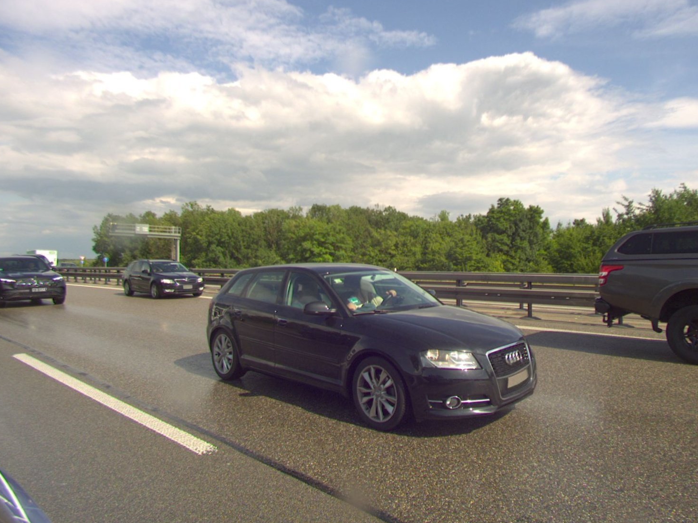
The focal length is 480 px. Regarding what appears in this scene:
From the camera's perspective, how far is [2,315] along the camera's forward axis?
14.0m

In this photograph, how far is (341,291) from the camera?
19.7 ft

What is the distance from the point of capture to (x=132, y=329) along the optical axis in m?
10.6

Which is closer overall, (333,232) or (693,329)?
(693,329)

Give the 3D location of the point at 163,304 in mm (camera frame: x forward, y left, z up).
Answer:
(16669, 6230, -1399)

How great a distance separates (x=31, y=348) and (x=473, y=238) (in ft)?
175

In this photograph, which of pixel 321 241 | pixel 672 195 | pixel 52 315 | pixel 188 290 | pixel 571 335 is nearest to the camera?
pixel 571 335

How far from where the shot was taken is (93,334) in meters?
9.96

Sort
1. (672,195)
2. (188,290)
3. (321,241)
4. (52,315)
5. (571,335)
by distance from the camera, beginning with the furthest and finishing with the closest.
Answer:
(321,241) > (672,195) > (188,290) > (52,315) > (571,335)

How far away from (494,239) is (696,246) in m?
59.0

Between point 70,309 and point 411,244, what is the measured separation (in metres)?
54.1

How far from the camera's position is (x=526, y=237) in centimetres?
6144

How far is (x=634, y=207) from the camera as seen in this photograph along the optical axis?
5099 centimetres

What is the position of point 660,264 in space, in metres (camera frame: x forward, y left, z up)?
(6.24, -4.29, -0.04)

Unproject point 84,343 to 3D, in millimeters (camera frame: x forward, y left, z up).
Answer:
(8900, 4676, -1414)

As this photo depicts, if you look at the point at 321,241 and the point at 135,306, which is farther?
the point at 321,241

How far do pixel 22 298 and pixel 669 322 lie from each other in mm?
18106

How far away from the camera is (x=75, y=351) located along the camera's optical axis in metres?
8.03

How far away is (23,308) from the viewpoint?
53.2ft

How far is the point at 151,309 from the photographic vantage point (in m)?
14.8

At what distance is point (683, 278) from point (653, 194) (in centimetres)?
5101

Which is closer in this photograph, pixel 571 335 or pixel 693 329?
pixel 693 329

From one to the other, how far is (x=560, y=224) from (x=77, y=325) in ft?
252
